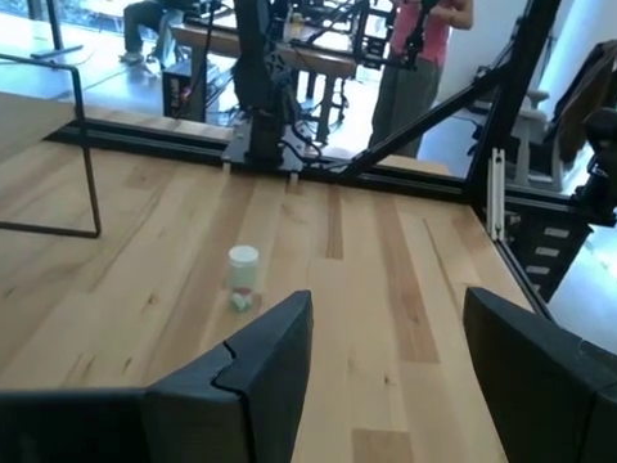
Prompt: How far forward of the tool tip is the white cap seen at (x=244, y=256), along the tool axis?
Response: Approx. 254 mm.

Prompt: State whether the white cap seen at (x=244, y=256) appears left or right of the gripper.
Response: Easy: left.

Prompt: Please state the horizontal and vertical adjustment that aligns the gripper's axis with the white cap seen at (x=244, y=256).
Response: Move 107 mm to the left and 92 mm down.

